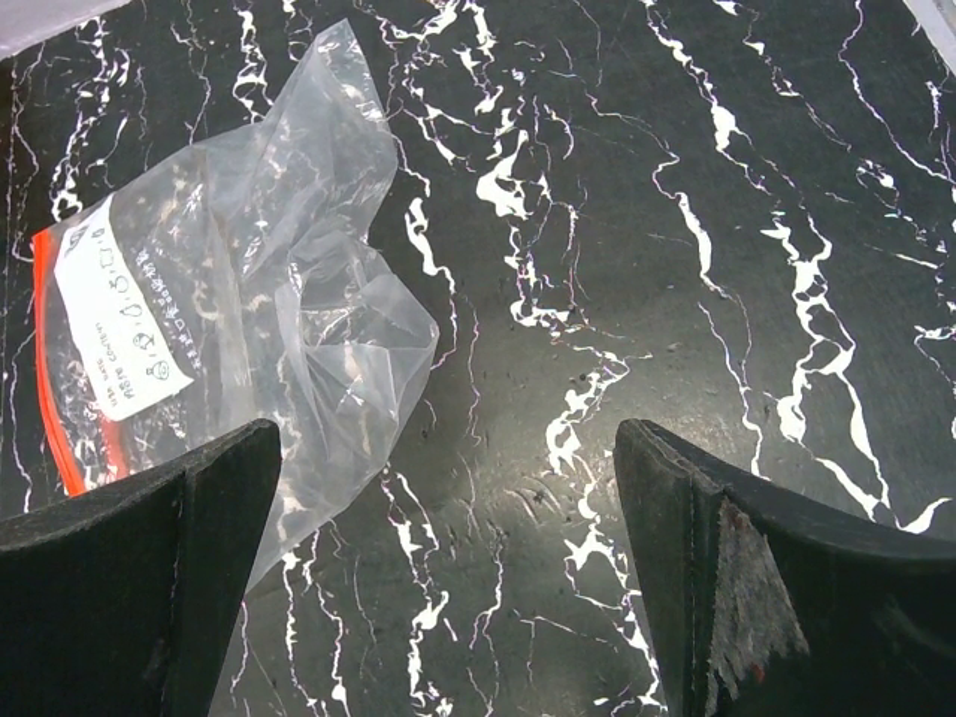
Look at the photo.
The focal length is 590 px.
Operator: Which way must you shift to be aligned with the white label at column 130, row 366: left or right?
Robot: Left
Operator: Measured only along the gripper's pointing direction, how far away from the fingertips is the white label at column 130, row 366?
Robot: 11.5 cm
